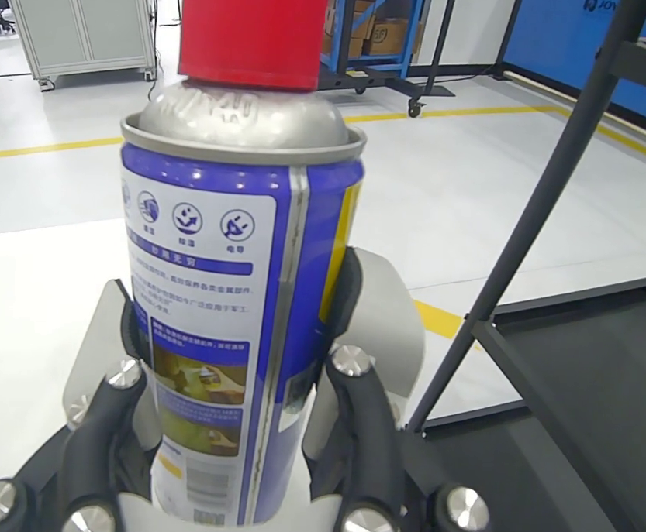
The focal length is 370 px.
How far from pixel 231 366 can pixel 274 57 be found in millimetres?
72

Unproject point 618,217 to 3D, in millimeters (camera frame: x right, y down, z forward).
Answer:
(1169, -190, 1662)

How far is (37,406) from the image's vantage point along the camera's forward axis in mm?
176

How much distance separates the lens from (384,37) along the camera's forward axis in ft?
9.14

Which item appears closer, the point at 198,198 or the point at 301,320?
the point at 198,198

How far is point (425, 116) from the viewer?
2.37 meters

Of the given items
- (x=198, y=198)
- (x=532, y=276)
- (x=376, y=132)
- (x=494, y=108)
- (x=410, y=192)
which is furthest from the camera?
(x=494, y=108)

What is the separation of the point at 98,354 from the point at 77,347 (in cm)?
16.4

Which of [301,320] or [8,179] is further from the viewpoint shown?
[8,179]

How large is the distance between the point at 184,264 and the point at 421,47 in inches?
133.64

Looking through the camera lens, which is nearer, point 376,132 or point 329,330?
point 329,330

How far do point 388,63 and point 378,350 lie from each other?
10.594 feet

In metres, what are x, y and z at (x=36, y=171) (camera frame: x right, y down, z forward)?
(-1.414, -0.480, 1.595)

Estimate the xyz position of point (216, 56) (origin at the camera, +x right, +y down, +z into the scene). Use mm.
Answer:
(-22, -44, 76)

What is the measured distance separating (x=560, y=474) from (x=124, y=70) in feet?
12.40

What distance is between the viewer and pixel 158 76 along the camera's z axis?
2.90 m

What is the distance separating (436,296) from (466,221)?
47.1cm

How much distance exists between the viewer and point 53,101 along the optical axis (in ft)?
7.75

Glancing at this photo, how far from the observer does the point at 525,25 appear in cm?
290.6

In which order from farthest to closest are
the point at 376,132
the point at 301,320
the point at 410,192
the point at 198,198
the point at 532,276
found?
the point at 376,132 > the point at 410,192 > the point at 532,276 > the point at 301,320 > the point at 198,198

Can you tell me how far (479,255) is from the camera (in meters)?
1.35

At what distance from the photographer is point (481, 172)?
6.035 ft

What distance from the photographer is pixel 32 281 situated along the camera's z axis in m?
0.24
